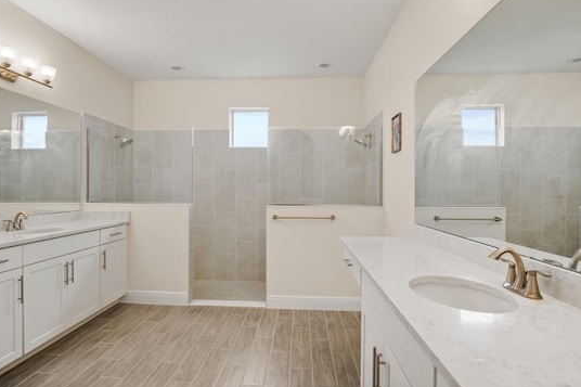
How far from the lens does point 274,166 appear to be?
10.9 feet

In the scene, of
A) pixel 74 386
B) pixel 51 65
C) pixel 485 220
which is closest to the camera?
pixel 485 220

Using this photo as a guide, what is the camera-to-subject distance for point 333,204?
3251mm

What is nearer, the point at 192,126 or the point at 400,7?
the point at 400,7

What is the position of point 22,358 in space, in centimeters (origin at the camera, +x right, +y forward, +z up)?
(-181, 198, -111)

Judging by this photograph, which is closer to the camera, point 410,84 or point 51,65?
point 410,84

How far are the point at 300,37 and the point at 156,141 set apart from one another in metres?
2.00

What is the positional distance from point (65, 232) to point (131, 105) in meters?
2.38

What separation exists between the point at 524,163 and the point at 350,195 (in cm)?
218

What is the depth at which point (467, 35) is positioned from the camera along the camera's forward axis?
4.97ft

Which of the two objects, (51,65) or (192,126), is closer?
(51,65)

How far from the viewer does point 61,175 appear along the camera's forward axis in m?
2.86

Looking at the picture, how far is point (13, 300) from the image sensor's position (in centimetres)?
184

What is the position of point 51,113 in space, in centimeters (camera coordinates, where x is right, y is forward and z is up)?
(-222, 272, 74)

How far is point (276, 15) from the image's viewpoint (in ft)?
8.46

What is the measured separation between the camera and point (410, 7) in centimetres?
232

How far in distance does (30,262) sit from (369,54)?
355cm

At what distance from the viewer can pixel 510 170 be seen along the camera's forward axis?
1238 millimetres

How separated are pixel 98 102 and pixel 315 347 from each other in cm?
342

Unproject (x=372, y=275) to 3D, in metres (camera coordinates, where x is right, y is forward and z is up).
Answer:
(0.32, 1.22, -0.33)

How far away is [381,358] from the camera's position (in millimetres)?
1152

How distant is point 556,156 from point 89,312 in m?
3.23

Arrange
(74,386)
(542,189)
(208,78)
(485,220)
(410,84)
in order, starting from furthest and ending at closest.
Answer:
(208,78) > (410,84) > (74,386) > (485,220) > (542,189)
